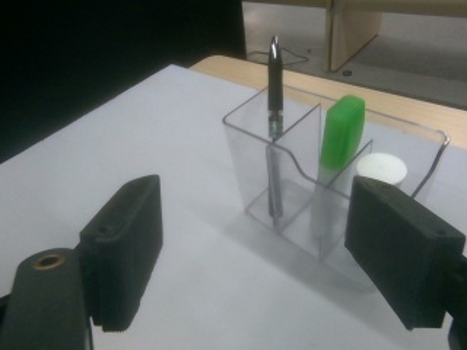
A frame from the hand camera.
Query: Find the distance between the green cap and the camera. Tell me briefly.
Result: It's about 173 millimetres away.
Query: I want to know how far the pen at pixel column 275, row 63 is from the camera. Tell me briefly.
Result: Looks like 234 millimetres.
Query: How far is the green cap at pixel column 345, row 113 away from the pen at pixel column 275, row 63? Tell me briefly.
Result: Around 83 millimetres.
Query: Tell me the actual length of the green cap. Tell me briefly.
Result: It's about 46 millimetres long.
